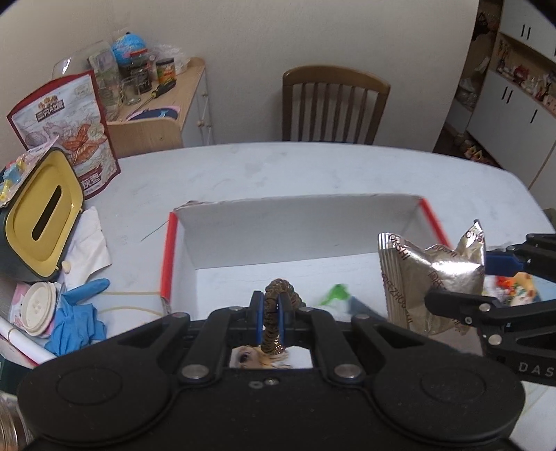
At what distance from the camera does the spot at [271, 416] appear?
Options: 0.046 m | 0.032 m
0.046 m
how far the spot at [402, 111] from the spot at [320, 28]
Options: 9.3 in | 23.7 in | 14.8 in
23.7 in
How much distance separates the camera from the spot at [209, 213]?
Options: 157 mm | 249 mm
249 mm
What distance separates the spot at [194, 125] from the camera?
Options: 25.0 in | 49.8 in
25.0 in
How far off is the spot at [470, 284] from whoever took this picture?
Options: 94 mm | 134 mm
134 mm
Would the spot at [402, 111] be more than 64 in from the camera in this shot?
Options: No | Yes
No
